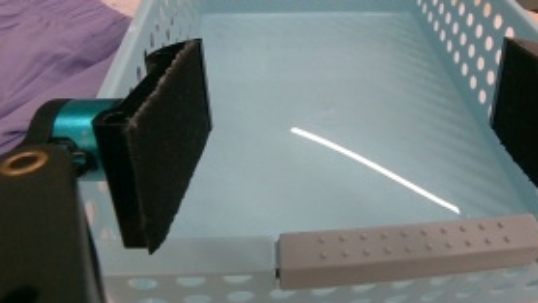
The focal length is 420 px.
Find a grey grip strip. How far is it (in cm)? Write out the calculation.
Pixel: (409, 251)
Edges: (410, 225), (414, 277)
Size in pixels = √((414 − 410)² + (277 − 225)²) = 52 px
Actual size ≈ 1.6 cm
Depth = focal length × actual size ÷ size in pixels = 420 × 1.6 ÷ 52 = 12.9 cm
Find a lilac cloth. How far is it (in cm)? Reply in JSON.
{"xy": [0, 60], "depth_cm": 28.0}
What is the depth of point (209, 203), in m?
0.22
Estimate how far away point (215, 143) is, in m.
0.25
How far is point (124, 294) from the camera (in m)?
0.14
